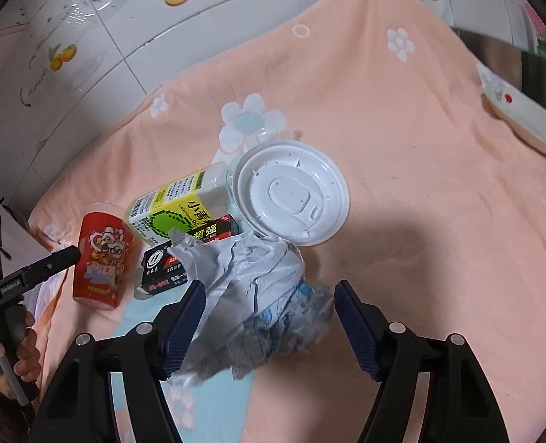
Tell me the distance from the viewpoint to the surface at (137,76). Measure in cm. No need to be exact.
25

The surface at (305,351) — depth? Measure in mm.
126

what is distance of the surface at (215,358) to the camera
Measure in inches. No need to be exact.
4

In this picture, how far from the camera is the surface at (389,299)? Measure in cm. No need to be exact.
13

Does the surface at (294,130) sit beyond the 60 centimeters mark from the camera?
nope

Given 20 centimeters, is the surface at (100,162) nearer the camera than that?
nope

